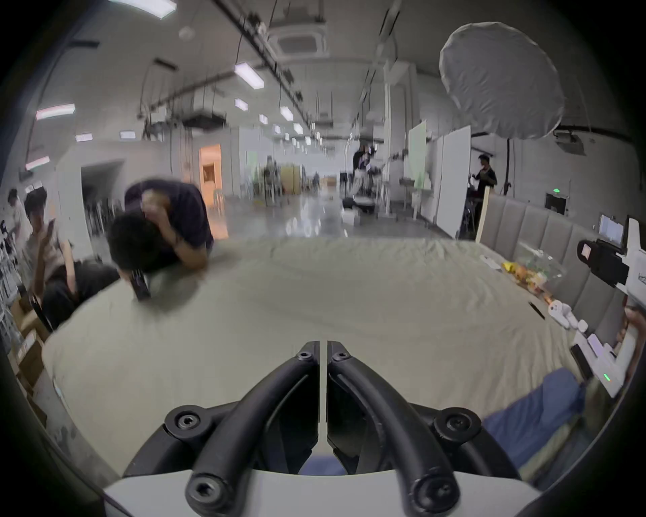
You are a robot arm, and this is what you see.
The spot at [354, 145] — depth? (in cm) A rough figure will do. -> The camera is 634cm from the spot at [354, 145].
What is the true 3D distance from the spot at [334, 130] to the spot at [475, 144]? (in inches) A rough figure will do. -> Approximately 238in.
